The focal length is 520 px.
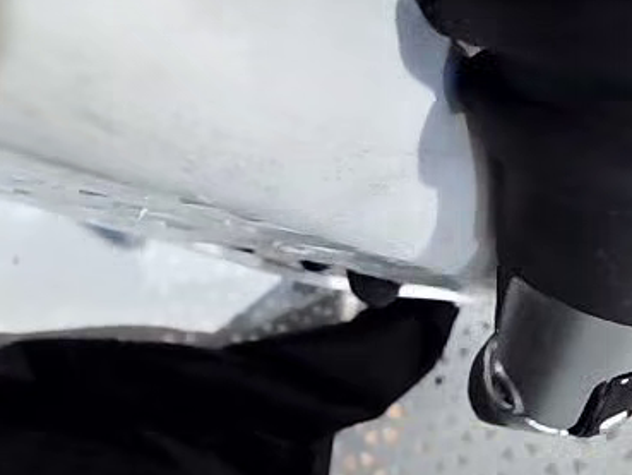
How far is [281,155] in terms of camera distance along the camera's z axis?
6.3cm

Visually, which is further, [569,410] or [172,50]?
[569,410]

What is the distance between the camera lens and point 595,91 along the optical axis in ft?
0.175

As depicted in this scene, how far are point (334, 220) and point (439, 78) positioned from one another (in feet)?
0.080

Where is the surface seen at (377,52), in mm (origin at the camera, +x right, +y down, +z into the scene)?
(8, -23, 63)

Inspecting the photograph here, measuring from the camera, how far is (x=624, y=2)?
0.148 feet

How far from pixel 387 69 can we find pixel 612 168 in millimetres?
29

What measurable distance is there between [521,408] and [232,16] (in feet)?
0.283

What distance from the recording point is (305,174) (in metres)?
0.065

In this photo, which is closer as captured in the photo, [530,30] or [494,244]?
[530,30]

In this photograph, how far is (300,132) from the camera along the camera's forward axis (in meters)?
0.062

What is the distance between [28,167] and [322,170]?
0.032 m

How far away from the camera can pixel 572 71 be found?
2.09 inches

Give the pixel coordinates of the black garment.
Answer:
[40, 458]

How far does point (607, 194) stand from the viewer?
0.060 metres

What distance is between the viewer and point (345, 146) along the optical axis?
66 millimetres

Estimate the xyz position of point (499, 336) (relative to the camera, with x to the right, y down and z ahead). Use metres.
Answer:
(0.034, 0.018, 0.096)

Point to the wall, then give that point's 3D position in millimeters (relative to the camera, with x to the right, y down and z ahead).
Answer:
(127, 79), at (-18, -15, 51)
